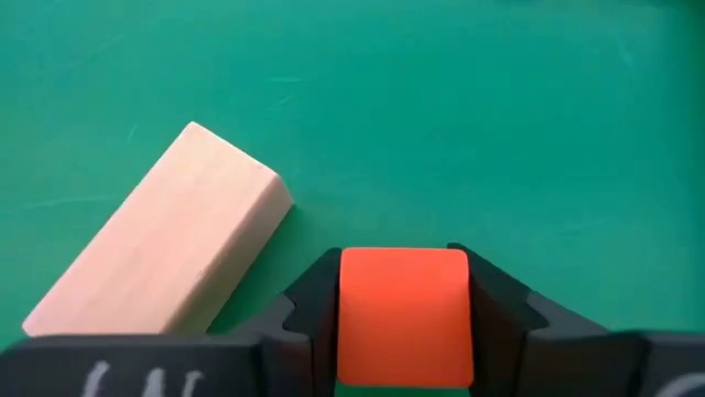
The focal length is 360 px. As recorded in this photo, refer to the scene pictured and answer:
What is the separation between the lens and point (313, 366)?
0.066 m

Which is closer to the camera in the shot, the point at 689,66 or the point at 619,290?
the point at 619,290

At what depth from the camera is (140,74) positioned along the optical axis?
0.123 m

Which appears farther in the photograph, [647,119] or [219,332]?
[647,119]

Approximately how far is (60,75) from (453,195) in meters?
0.140

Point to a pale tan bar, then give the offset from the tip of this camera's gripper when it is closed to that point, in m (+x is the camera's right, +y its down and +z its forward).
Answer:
[154,248], offset (-0.056, -0.007, -0.029)

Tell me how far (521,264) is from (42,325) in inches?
4.89

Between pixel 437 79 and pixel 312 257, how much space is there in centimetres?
7.6

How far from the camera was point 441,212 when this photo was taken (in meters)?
0.114

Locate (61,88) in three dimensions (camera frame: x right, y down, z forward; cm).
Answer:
(-10.0, -3.8, 12.1)

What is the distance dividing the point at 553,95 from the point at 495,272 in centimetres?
7.9

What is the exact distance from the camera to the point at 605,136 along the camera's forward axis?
0.406 feet

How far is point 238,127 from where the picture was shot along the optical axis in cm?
11.9

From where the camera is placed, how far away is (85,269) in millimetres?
79

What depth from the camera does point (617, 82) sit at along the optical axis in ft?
0.426

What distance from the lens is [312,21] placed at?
13.1cm

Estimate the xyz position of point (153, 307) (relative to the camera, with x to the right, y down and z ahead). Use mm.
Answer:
(-44, 24, 78)

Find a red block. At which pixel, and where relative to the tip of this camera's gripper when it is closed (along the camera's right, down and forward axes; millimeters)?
(404, 314), offset (1, 7, -29)

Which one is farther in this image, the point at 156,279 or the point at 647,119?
the point at 647,119
